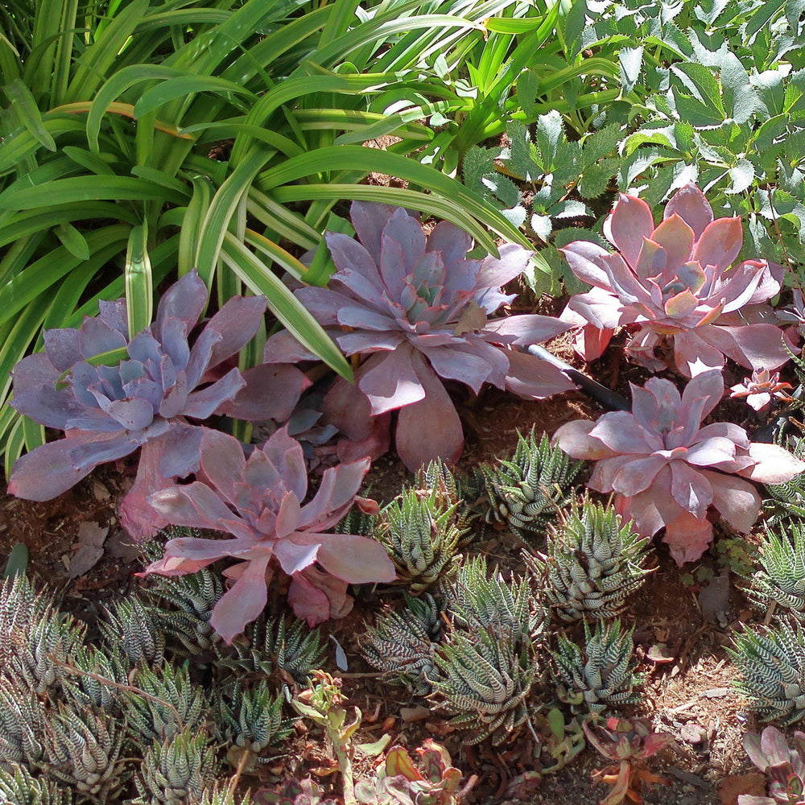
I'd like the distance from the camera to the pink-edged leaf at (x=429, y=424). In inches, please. Seen from the camera, the pink-edged leaf at (x=429, y=424) lies at a depth of 45.5 inches.
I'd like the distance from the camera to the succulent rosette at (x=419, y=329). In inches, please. Seen from the camera, the succulent rosette at (x=419, y=329) lies at a depth of 44.9 inches.
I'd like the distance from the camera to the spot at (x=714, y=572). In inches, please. Seen from the camera, the spot at (x=714, y=572) lies at a depth of 44.1 inches.
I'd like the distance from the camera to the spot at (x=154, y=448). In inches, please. Seen from the camera, the spot at (x=154, y=448) lies at a depth of 43.6 inches.
